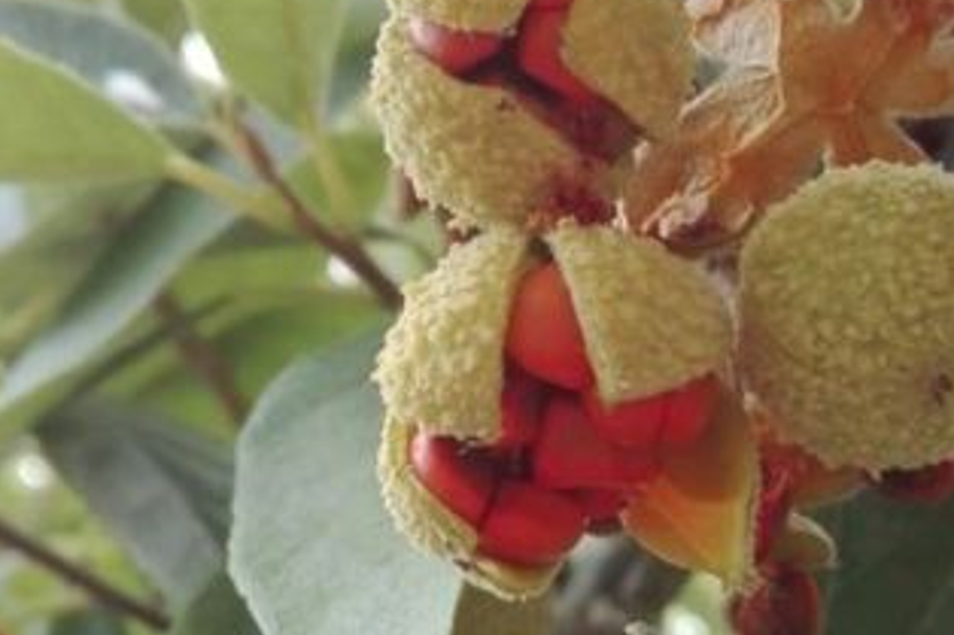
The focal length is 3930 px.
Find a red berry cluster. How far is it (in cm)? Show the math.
Position in the image: (554, 439)
Edges: (481, 551), (593, 375)
Span in pixels = √((593 - 481)² + (551 - 375)²) = 209 px
Actual span ≈ 1.1 cm
Distance = focal length · actual span / span in pixels = 3930 · 1.1 / 209 = 20.7 cm
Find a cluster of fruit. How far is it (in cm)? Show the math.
Position in the image: (630, 314)
Edges: (387, 22), (855, 478)
Span in pixels = √((855 - 387)² + (478 - 22)²) = 653 px
Actual span ≈ 3.6 cm
Distance = focal length · actual span / span in pixels = 3930 · 3.6 / 653 = 21.7 cm
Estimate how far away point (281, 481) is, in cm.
24.4
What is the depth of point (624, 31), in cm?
21.6
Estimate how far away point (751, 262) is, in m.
0.215
